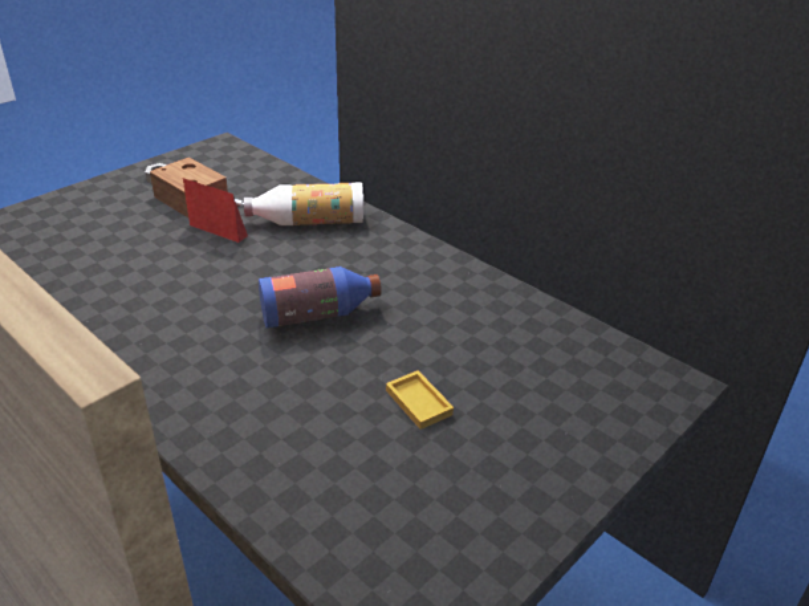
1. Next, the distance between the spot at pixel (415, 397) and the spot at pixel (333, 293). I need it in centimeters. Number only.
18.3
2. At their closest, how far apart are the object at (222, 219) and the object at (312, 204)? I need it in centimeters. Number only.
2.2
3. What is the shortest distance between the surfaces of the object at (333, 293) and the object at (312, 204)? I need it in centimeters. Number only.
18.0
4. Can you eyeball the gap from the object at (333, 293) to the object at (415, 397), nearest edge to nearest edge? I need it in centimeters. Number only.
13.7
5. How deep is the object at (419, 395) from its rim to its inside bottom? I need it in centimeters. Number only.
0.8
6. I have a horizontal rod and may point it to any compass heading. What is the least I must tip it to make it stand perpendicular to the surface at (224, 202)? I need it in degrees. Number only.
0
